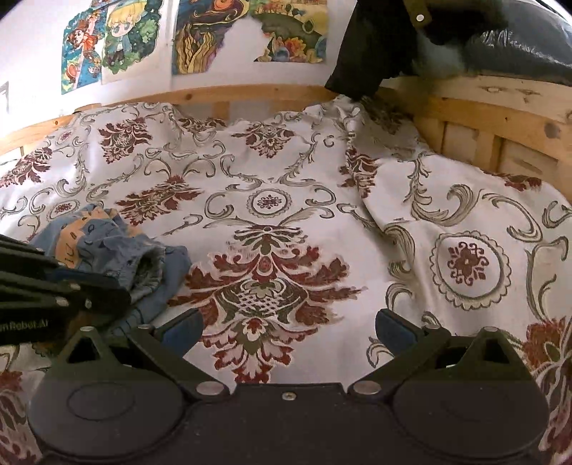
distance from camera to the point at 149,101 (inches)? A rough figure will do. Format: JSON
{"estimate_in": 28}

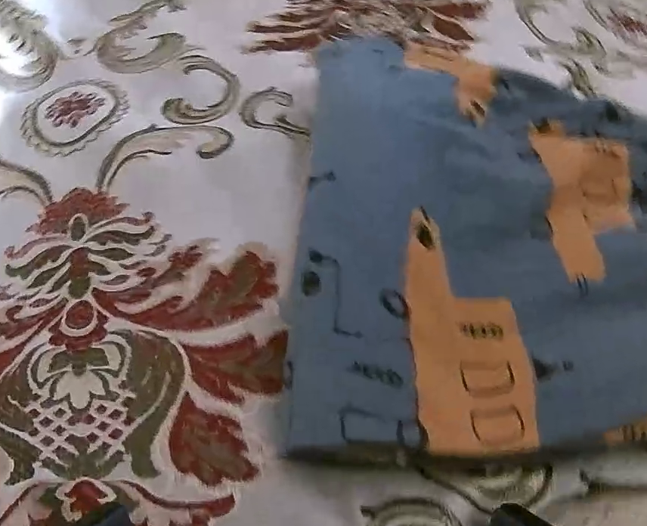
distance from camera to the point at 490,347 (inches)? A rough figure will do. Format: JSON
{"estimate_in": 7}

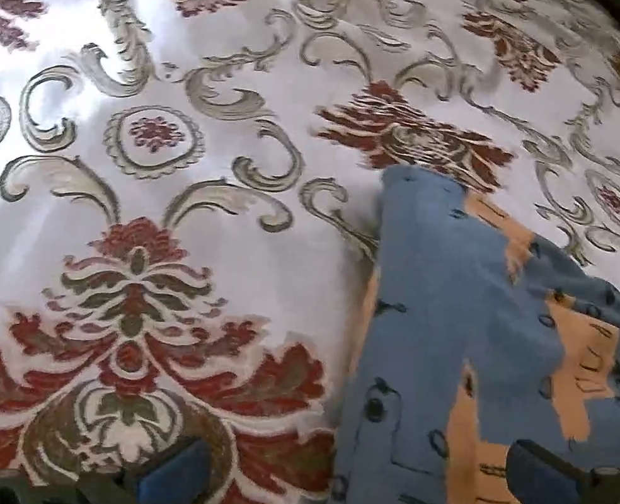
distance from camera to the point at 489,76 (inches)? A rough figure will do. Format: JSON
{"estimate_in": 19}

